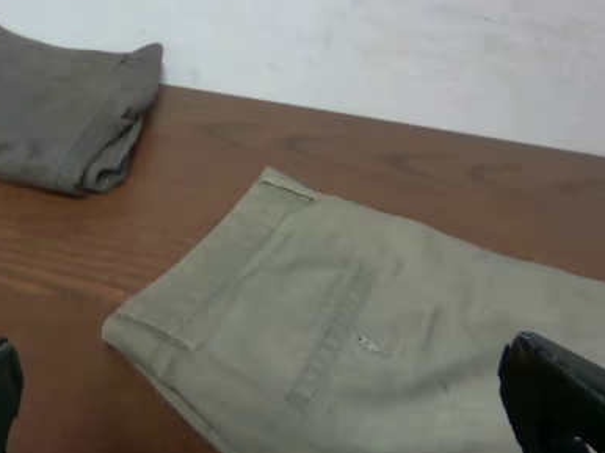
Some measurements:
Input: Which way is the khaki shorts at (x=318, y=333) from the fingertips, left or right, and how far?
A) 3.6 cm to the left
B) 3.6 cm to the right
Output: B
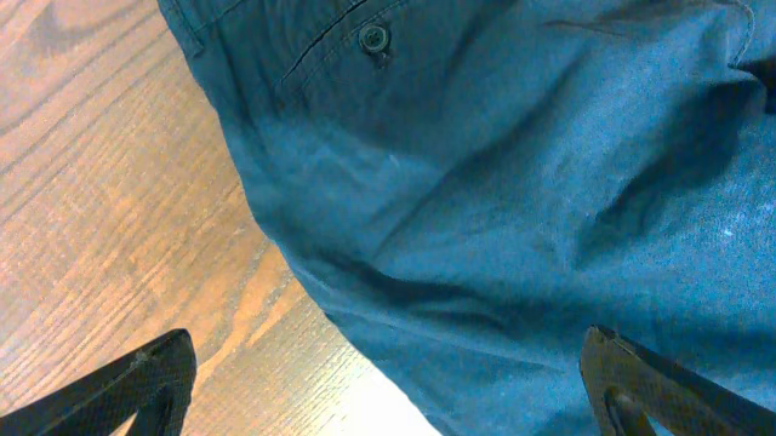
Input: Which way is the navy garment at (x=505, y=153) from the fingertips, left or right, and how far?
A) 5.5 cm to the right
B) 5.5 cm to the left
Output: A
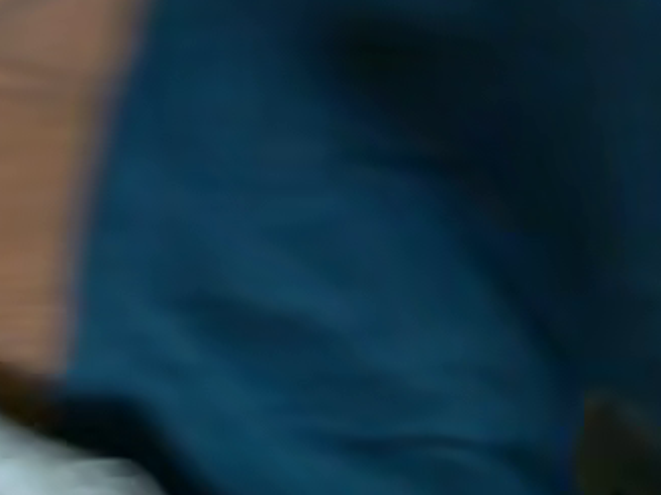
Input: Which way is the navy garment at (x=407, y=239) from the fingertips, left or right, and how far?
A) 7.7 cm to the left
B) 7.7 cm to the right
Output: B
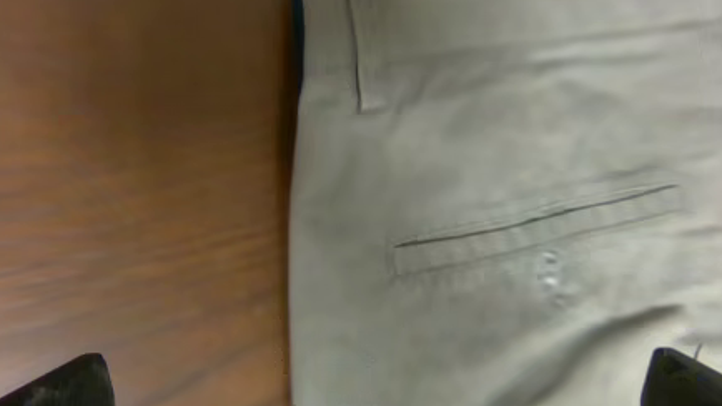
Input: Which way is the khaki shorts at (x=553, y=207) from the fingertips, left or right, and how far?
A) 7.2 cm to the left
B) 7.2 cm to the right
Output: B
